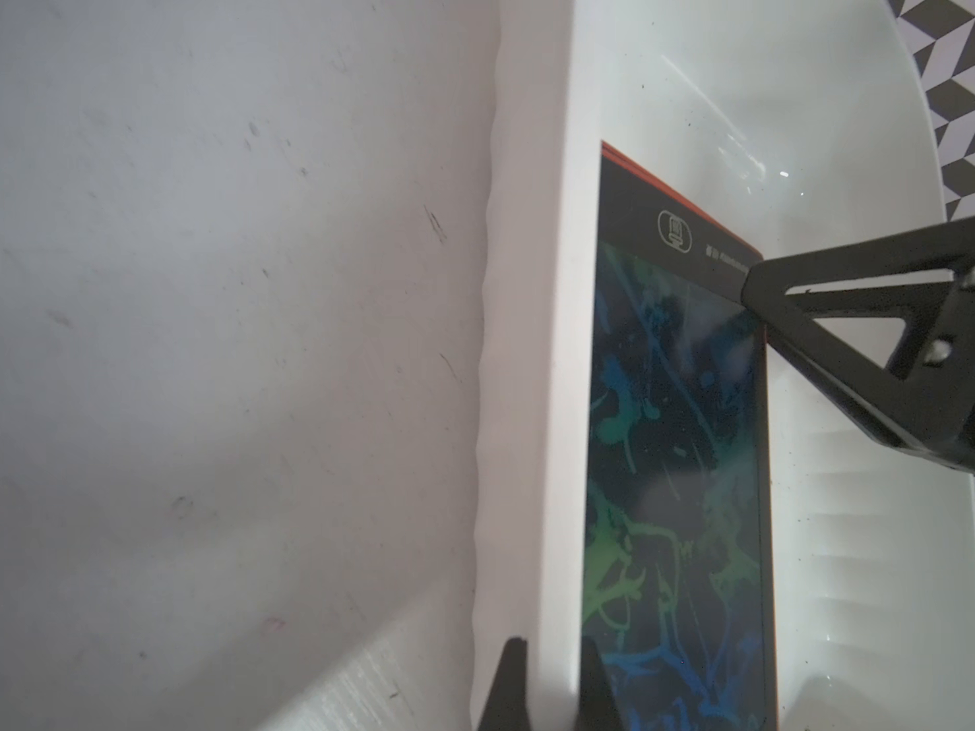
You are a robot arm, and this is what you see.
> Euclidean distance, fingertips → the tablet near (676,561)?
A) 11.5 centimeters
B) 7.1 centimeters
B
